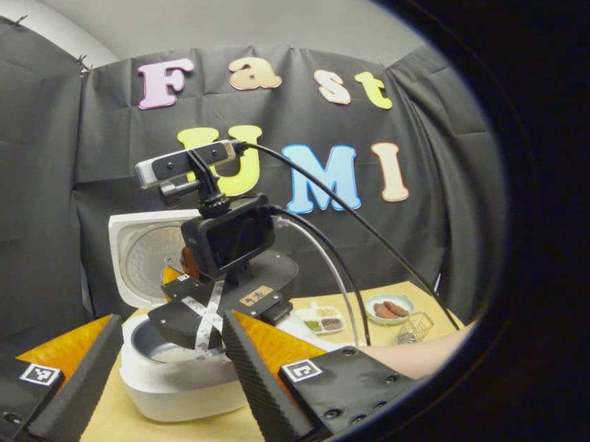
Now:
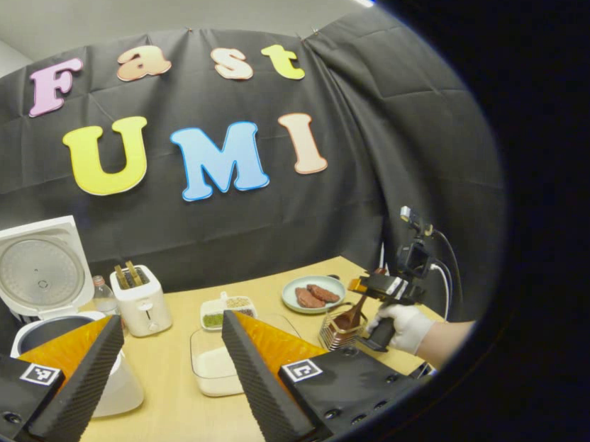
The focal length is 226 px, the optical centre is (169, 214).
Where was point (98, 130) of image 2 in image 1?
[214, 133]
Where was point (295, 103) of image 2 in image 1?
[385, 132]
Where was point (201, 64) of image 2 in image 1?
[306, 84]
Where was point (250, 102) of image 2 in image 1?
[349, 127]
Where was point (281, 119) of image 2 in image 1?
[374, 146]
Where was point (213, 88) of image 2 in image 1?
[317, 108]
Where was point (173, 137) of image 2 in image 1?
[284, 151]
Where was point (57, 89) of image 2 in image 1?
[168, 86]
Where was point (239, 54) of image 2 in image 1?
[337, 78]
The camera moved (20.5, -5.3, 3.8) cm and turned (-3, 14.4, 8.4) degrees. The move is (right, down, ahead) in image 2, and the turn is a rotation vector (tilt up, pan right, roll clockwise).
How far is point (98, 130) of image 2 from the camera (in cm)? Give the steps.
Same point in image 1: (214, 133)
Lens distortion: too large to triangulate
Depth ≈ 85.7 cm
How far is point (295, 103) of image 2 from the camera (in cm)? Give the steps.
Same point in image 1: (385, 132)
Lens distortion: too large to triangulate
Depth ≈ 85.1 cm
